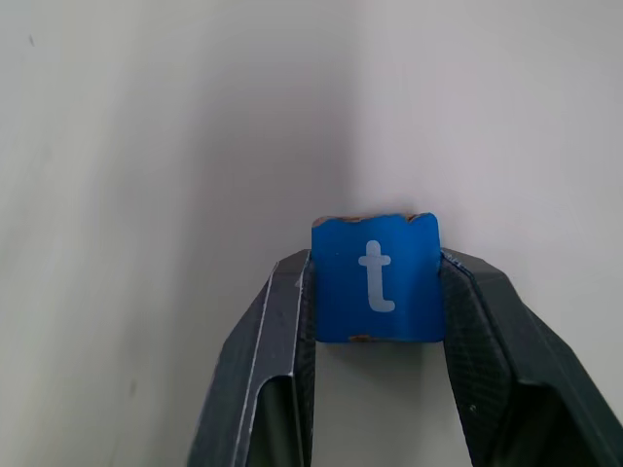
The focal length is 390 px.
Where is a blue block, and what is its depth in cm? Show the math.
Position in the image: (377, 263)
Opposite edges: (374, 217), (380, 340)
Apparent span = √((380 − 374)² + (340 − 217)²) = 123 px
Real span ≈ 3.0 cm
Distance = focal length × real span ÷ apparent span = 390 × 3.0 ÷ 123 = 9.5 cm
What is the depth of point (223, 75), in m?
0.124
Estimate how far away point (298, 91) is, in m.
0.121
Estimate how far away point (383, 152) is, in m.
0.115
